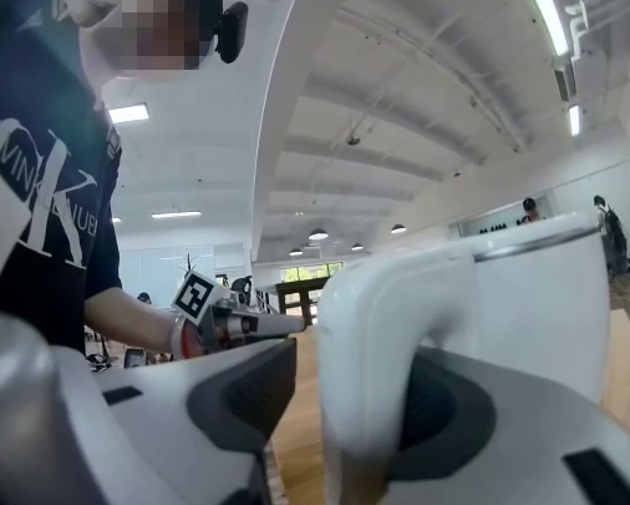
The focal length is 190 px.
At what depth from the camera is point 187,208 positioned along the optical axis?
207.27 inches

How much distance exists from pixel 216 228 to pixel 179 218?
125.6 centimetres

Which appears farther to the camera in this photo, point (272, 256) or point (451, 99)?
point (272, 256)

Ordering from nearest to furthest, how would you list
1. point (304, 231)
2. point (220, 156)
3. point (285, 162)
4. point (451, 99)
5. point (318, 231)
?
point (451, 99), point (220, 156), point (285, 162), point (318, 231), point (304, 231)

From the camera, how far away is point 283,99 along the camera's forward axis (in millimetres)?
1065

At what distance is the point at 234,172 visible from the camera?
4376 mm

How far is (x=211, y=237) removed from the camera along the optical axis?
590.5 centimetres

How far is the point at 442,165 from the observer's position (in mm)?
4609

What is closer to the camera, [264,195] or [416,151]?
[264,195]

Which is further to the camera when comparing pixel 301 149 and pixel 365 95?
pixel 301 149

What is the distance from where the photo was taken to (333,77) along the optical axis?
212.5cm

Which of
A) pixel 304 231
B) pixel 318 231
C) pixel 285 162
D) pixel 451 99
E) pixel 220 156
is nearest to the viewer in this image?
pixel 451 99

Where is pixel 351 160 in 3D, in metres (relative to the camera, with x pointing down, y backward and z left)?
(-2.225, -4.157, -0.850)

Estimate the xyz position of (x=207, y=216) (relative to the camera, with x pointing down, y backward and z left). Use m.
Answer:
(-1.154, -5.770, 3.552)

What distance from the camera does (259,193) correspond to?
2453 millimetres

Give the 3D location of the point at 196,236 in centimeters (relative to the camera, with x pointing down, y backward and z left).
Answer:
(-50.8, -575.9, 393.5)

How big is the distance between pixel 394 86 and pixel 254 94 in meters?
2.184

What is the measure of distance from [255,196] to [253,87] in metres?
1.674

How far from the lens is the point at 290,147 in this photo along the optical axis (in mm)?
3683

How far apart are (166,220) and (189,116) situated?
4166 millimetres

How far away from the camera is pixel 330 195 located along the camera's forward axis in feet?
18.942

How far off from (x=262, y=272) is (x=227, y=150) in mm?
5464

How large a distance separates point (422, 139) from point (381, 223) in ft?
14.544
